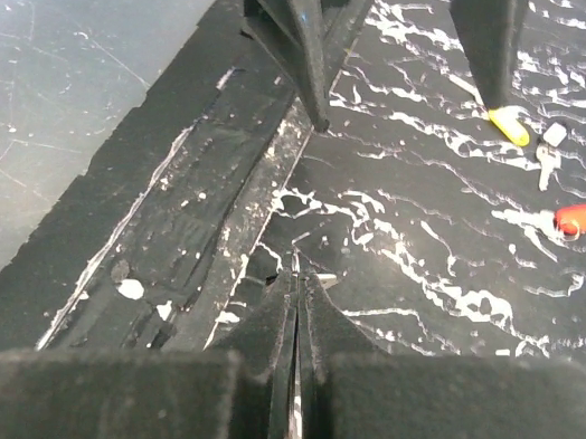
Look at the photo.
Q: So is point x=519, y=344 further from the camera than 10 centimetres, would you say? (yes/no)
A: yes
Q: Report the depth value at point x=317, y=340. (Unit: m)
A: 0.09 metres
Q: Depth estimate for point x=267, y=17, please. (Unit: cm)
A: 23 centimetres
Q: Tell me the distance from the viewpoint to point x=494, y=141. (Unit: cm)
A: 42 centimetres
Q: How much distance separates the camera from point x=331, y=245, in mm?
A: 344 millimetres
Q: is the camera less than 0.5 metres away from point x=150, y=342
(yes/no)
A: yes
